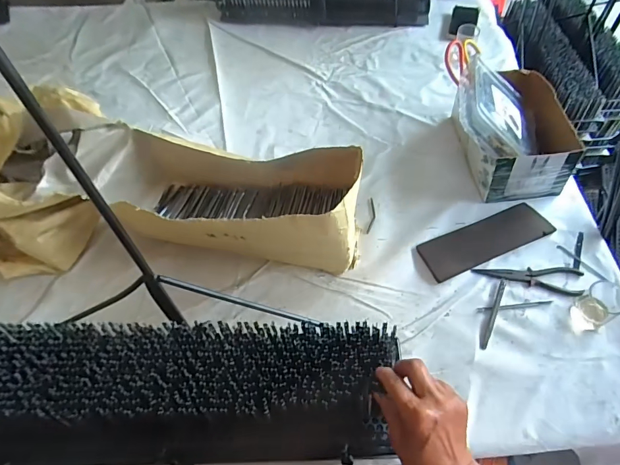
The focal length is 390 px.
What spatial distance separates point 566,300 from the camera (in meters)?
0.639

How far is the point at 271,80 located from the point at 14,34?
0.835 metres

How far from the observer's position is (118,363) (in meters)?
0.504

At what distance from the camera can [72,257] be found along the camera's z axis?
2.509 ft

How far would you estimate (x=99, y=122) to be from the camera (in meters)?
0.727

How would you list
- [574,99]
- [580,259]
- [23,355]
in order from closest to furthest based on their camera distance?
[23,355] → [580,259] → [574,99]

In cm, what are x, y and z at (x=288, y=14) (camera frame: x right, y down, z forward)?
(-5.9, -65.4, 119.5)

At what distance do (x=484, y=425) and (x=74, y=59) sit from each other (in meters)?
1.354

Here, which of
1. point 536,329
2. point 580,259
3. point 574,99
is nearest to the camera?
point 536,329

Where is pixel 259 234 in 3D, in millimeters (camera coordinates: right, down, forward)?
(-77, 3, 634)

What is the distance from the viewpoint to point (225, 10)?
1236 millimetres

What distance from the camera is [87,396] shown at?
1.587 feet

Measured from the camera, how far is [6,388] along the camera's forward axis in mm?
501

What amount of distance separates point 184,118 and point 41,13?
793 mm

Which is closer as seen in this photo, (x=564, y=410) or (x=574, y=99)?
(x=564, y=410)

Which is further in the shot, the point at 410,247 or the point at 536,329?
the point at 410,247

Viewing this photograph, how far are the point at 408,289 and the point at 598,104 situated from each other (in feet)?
2.951

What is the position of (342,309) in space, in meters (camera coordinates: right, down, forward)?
(0.058, 0.131, 0.667)

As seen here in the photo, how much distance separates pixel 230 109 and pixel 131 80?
307 millimetres

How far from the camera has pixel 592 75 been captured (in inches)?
44.91

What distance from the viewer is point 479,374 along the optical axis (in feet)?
1.922

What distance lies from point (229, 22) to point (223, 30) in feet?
0.179

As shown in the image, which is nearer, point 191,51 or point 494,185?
point 494,185
